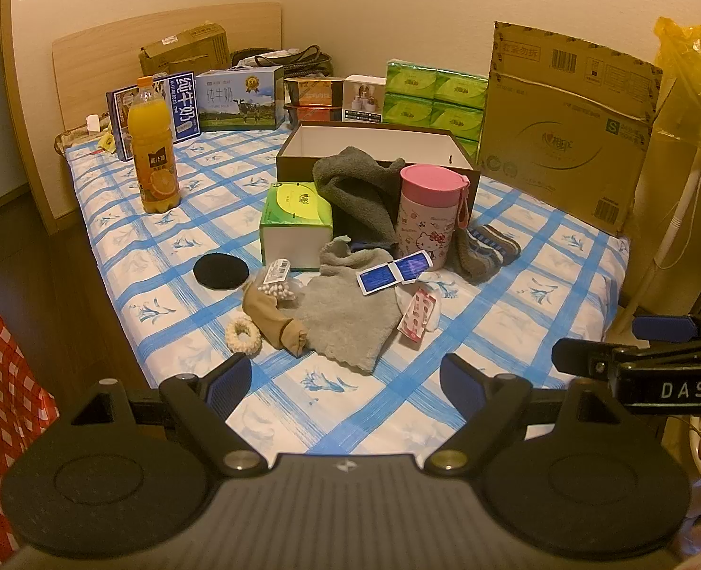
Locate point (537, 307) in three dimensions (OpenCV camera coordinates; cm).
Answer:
(27.4, 3.6, 46.8)

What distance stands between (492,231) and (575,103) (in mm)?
358

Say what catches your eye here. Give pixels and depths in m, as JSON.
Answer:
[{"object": "bed", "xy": [522, 314], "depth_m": 0.456}, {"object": "open box", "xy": [379, 138], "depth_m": 0.739}]

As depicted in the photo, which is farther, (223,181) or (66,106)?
(66,106)

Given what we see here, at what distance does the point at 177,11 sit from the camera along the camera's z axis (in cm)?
122.0

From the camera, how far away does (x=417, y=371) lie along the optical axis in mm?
384

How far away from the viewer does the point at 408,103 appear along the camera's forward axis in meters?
0.817

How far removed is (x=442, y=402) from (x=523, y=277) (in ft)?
0.907

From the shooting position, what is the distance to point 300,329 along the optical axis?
385mm

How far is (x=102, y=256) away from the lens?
521mm

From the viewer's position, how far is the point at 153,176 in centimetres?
58.3

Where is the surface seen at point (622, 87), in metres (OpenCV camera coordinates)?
(0.543, -0.384, 0.461)

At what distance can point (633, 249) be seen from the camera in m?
0.986

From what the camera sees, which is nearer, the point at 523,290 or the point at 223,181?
the point at 523,290

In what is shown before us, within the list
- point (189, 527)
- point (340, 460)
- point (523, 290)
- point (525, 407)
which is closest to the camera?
point (189, 527)

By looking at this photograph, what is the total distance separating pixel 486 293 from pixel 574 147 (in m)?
0.436

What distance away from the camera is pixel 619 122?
504 millimetres

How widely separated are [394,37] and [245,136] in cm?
89.6
